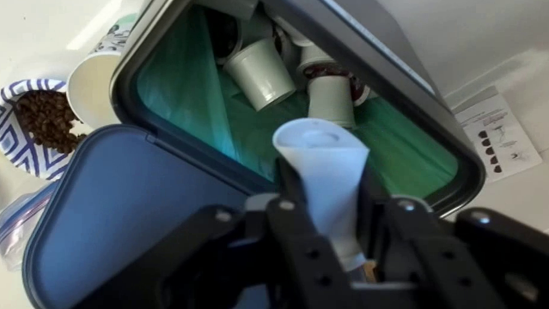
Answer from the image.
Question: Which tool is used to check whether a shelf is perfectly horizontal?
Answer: A spirit level

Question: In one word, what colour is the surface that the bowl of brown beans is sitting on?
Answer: White

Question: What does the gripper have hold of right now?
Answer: It is holding a white paper cup above the open bin.

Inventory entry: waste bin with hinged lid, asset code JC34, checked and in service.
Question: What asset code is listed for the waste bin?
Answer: JC34

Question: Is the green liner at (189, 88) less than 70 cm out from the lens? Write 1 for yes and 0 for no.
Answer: 1

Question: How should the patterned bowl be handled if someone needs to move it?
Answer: Keep it level and move it slowly so the brown beans inside don't spill.

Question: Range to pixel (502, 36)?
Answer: around 48.1 cm

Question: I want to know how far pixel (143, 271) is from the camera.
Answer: around 9.7 cm

